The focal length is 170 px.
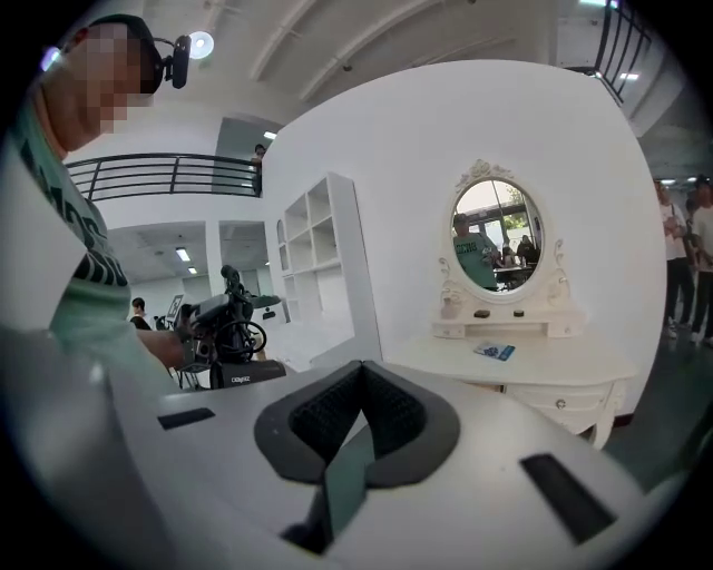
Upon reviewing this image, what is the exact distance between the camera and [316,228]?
1248mm

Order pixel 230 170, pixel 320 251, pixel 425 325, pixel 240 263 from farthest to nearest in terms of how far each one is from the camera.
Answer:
pixel 240 263
pixel 230 170
pixel 320 251
pixel 425 325

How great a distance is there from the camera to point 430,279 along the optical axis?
94.2cm

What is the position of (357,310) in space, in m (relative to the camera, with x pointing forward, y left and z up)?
(1.125, 0.019, -0.187)

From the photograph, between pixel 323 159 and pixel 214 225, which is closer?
pixel 323 159

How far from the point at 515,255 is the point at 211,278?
3320 millimetres

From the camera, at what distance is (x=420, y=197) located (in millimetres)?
896

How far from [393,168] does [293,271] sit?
3.950ft

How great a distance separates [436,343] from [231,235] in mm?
4001

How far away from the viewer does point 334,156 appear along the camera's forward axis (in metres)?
1.30

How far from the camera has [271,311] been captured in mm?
1958

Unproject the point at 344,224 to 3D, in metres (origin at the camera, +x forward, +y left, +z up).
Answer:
(1.116, 0.104, 0.398)

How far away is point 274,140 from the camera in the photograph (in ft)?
7.16

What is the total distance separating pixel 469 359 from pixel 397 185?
3.383 feet

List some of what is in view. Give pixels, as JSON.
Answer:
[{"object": "oval mirror", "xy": [498, 237]}]

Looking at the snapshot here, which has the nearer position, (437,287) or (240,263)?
(437,287)

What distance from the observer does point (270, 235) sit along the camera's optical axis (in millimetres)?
2523

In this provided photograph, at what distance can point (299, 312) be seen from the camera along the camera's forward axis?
161.9cm
